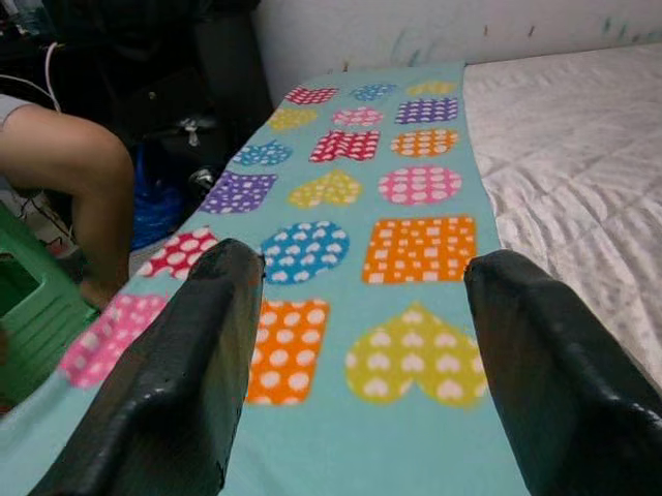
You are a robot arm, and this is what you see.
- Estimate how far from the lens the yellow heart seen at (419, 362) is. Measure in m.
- approximately 0.391 metres
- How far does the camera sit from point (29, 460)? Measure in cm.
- approximately 37.3 centimetres
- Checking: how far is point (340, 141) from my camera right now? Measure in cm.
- approximately 86.9 centimetres
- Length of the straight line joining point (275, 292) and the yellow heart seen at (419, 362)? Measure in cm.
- approximately 19.6 centimetres
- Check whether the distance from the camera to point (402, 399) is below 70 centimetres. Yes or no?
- yes
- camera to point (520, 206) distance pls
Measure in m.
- approximately 0.582 metres
